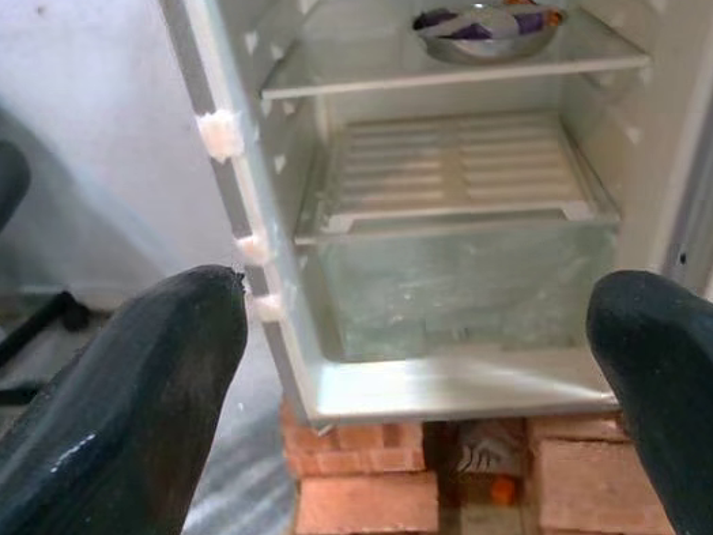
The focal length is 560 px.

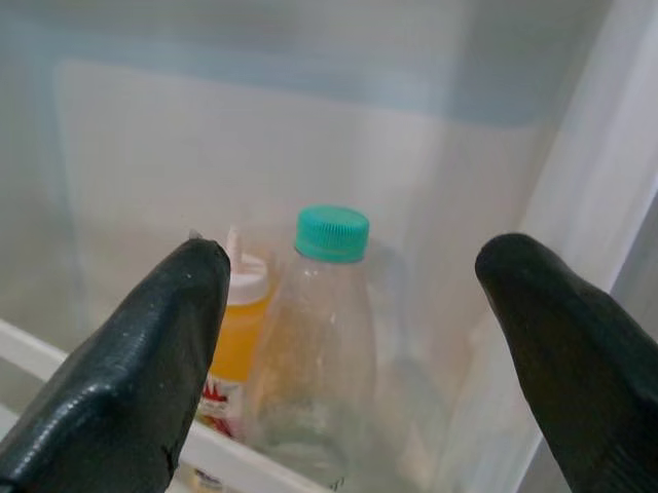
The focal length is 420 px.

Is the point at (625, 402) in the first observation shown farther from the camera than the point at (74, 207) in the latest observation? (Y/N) N
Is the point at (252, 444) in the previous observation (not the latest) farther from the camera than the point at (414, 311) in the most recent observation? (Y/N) Y
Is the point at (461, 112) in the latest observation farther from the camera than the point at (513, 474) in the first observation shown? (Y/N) N
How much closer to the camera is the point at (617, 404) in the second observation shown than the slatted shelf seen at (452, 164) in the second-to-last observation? 65.1 centimetres
